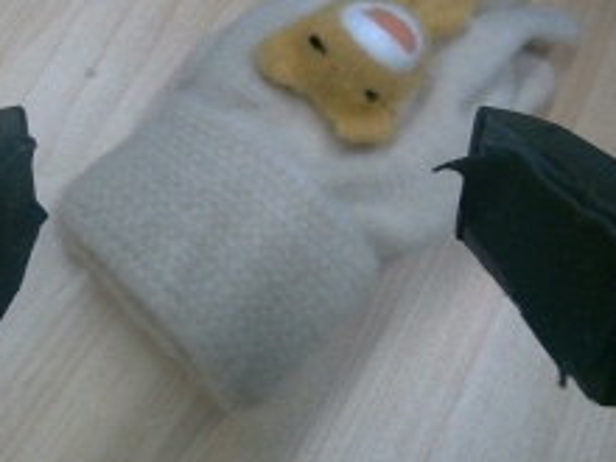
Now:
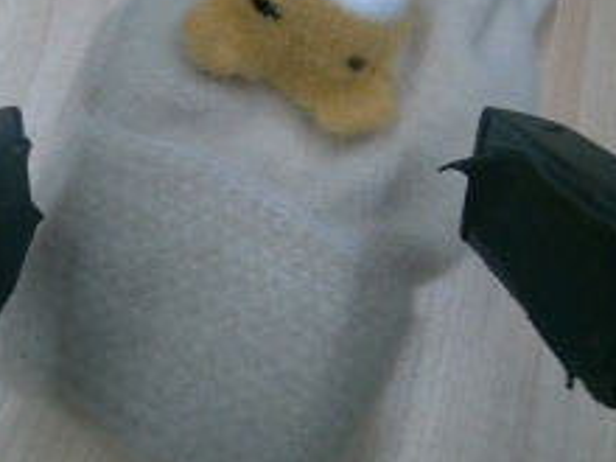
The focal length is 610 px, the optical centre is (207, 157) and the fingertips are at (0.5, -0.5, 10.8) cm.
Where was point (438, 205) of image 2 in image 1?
[408, 207]
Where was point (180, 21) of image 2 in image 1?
[259, 42]
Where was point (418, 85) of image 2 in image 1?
[414, 124]
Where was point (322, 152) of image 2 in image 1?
[334, 151]
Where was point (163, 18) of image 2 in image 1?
[248, 39]
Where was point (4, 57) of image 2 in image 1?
[121, 52]
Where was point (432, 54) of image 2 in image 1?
[430, 107]
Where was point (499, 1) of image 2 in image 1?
[492, 87]
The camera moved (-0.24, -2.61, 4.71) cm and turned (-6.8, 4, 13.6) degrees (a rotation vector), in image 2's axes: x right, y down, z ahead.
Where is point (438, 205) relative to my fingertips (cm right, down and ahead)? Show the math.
Match in image 1: (408, 207)
Lens distortion: small
Corrected for the turn = (408, 207) rotated by (6.8, -4, -13.6) degrees = (360, 92)
Shift in y = 92 - 205 = -113 px
Pixels from centre = 92 - 157 = -65 px
Depth = (focal length * move down - pixels from centre * move ahead) / shift = (610 * (-2.61) - (-65) * 4.71) / (-113) = (-1592.1 - (-306.15)) / (-113) = -1285.95 / (-113) = 11.4 cm
Right of the camera = (x - centre x) * depth / focal length = (438 - 207) * 11.4 / 610 = 4.3 cm
Down from the camera = (y - centre y) * depth / focal length = (205 - 157) * 11.4 / 610 = 0.9 cm
From the fingertips = (right, down, depth) - fingertips = (4.3, 0.9, 11.4) - (0.5, -0.5, 10.8) = (3.8, 1.4, 0.6) cm
Would the fingertips close on that exact spot? maybe
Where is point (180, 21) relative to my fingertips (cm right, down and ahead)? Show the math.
Match in image 1: (259, 42)
Lens distortion: small
Corrected for the turn = (259, 42) rotated by (6.8, -4, -13.6) degrees = (180, -38)
Shift in y = -38 - 21 = -59 px
Pixels from centre = -38 - 157 = -195 px
Depth = (focal length * move down - pixels from centre * move ahead) / shift = (610 * (-2.61) - (-195) * 4.71) / (-59) = (-1592.1 - (-918.45)) / (-59) = -673.65 / (-59) = 11.4 cm
Right of the camera = (x - centre x) * depth / focal length = (180 - 207) * 11.4 / 610 = -0.5 cm
Down from the camera = (y - centre y) * depth / focal length = (21 - 157) * 11.4 / 610 = -2.5 cm
From the fingertips = (right, down, depth) - fingertips = (-0.5, -2.5, 11.4) - (0.5, -0.5, 10.8) = (-1.0, -2.0, 0.6) cm
Would the fingertips close on that exact spot? no
